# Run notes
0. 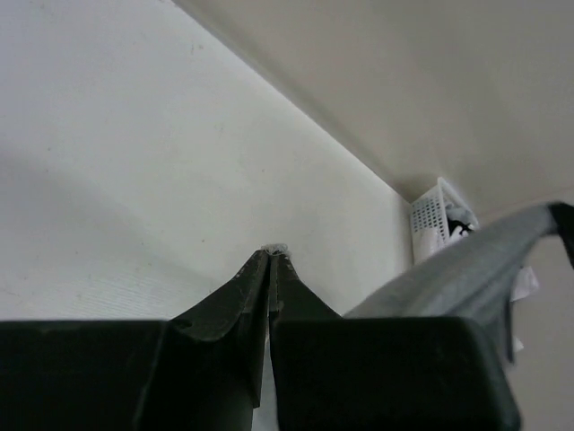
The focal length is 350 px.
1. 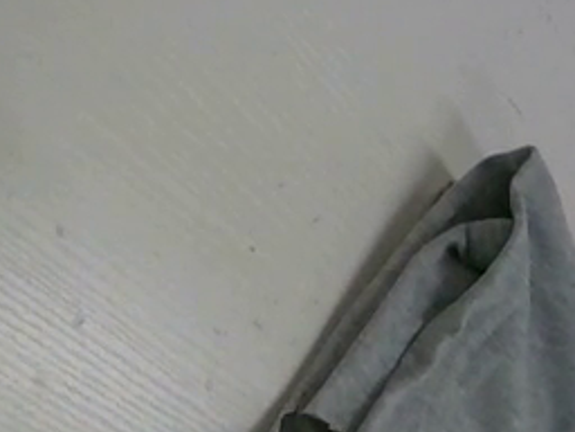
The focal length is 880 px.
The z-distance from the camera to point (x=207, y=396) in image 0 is 0.050 m.
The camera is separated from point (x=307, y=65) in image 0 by 0.651 m.
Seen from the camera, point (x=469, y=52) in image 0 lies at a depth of 0.586 m.
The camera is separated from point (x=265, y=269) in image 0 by 0.118 m.
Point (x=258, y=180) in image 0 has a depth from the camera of 0.553 m.
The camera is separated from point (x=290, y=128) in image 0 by 0.658 m.
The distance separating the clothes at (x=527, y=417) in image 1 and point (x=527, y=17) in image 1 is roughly 0.159 m.
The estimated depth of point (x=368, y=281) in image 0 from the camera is 0.677 m.
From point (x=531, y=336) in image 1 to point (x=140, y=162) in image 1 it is 0.160 m.
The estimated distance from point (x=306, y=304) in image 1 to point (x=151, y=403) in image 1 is 0.067 m.
